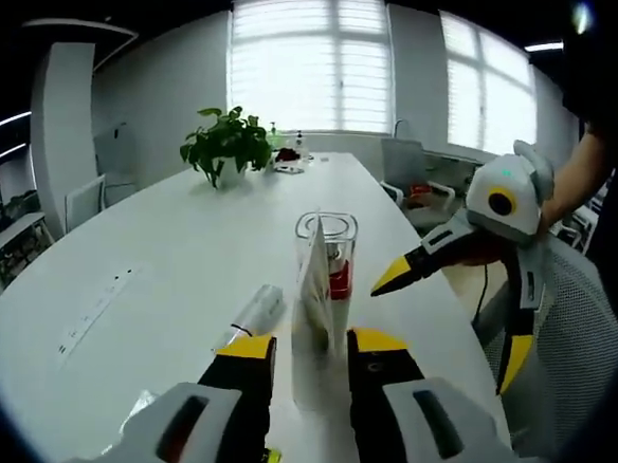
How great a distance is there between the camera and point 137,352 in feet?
0.63

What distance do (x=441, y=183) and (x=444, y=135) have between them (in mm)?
581

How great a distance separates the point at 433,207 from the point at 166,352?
6.243 ft

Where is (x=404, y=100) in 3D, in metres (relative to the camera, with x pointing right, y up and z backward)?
(1.015, 1.366, -1.904)

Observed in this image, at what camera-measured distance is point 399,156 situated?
1569 millimetres

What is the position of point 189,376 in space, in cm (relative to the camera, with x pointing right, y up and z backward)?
(-13.0, -16.2, -18.3)

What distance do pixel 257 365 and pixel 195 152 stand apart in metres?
0.91

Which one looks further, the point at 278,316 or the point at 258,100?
the point at 258,100

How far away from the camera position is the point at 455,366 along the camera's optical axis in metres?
0.19

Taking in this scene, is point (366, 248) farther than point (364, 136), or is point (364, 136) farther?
point (364, 136)

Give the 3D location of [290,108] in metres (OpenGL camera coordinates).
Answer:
(-0.186, 1.280, -2.071)

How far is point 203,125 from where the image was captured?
6.895 feet

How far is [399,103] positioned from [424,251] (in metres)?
2.35

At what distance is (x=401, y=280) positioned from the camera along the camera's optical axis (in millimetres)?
201

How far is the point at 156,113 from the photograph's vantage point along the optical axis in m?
1.99

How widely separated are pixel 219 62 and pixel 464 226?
8.824 ft

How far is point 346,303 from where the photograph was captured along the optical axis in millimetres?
155

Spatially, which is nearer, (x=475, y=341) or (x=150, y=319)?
(x=475, y=341)

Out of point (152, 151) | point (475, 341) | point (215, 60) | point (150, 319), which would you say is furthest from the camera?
point (152, 151)

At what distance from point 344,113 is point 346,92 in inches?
9.37

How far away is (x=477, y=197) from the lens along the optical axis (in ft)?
0.49

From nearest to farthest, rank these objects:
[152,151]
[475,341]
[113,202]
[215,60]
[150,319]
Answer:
[475,341] < [150,319] < [215,60] < [152,151] < [113,202]

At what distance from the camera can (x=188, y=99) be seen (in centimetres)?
195.6
